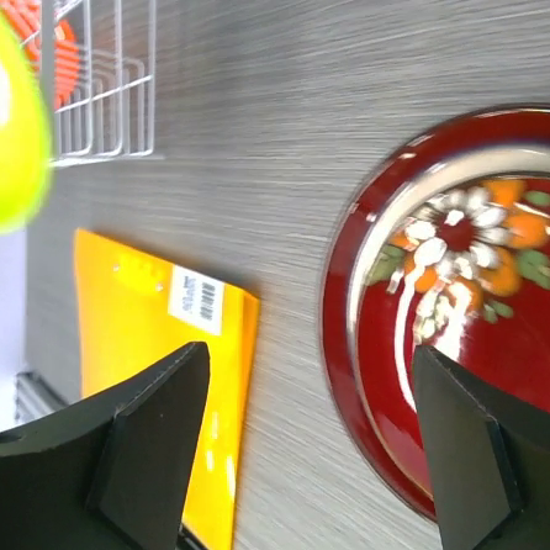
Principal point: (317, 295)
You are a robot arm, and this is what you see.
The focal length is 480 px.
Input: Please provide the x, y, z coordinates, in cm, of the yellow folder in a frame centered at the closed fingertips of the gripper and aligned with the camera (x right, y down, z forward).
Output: (-15.6, -0.9, 29.3)
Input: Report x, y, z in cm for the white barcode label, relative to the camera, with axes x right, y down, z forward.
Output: (-9.5, 0.0, 37.9)
